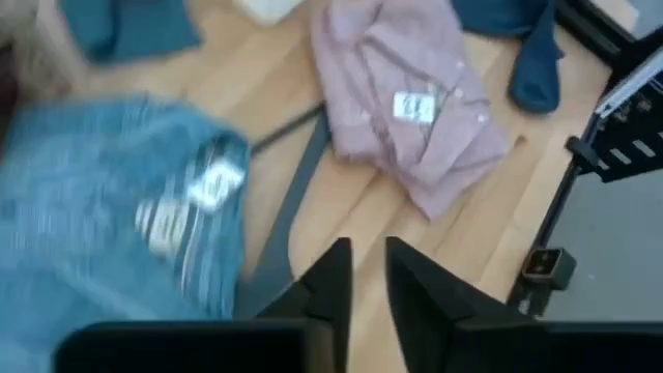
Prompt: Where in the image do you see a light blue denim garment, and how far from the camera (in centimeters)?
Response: x=114, y=197, 28.6 cm

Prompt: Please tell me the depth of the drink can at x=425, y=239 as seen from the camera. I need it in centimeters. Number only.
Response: Not in frame.

